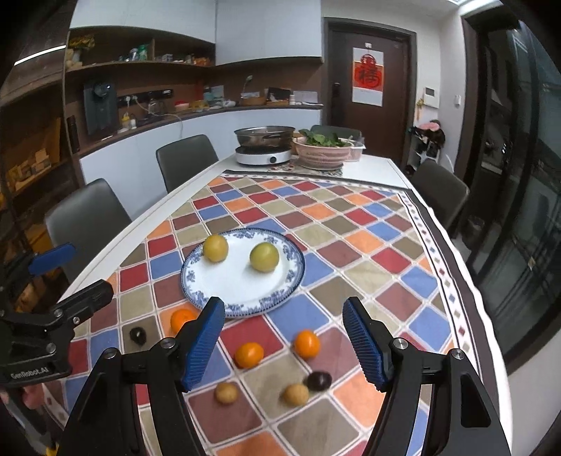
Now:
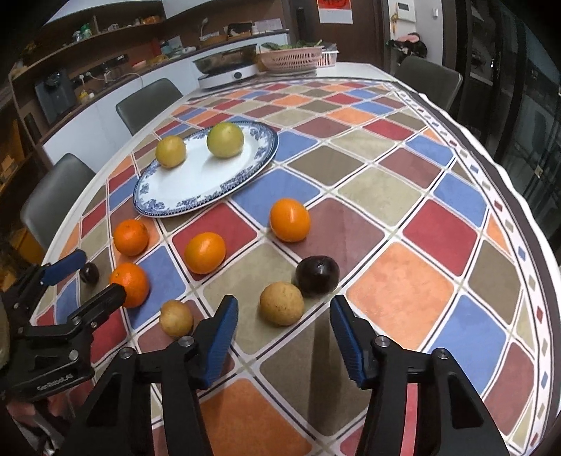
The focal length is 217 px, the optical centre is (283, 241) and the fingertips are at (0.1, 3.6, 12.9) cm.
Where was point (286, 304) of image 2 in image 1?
[300, 396]
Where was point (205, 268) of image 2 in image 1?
[248, 365]
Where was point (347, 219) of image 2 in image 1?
[342, 345]
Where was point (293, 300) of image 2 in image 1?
[305, 394]
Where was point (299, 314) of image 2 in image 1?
[306, 400]
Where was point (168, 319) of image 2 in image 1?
[225, 394]
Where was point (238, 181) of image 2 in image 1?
[273, 302]
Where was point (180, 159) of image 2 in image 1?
[223, 257]
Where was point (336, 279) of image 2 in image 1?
[329, 384]
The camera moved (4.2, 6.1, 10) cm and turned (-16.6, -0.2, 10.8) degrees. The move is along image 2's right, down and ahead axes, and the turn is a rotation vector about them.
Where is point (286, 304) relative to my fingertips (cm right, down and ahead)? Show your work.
Match in image 1: (300, 396)
Lens distortion: too large to triangulate
Depth by eye ≈ 12.4 cm
Right of the camera = (x - centre x) · depth / focal length = (286 - 283) · 12.4 / 217 = 0.2 cm
Down from the camera = (y - centre y) · depth / focal length = (304 - 241) · 12.4 / 217 = 3.6 cm
From the fingertips = (right, down, depth) - fingertips = (0.2, 3.6, 12.4) - (0.1, 3.6, 12.9) = (0.1, 0.0, -0.5) cm
Between the fingers? yes
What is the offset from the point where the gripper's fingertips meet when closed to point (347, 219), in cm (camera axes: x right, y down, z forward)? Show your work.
Match in image 1: (342, 345)
Lens distortion: too large to triangulate
Depth by eye ≈ 18.2 cm
Right of the camera = (x - centre x) · depth / focal length = (347 - 283) · 18.2 / 217 = 5.4 cm
Down from the camera = (y - centre y) · depth / focal length = (219 - 241) · 18.2 / 217 = -1.8 cm
From the fingertips = (right, down, depth) - fingertips = (5.4, -1.8, 18.2) - (0.1, 3.6, 12.9) = (5.3, -5.4, 5.3) cm
Between the fingers? no
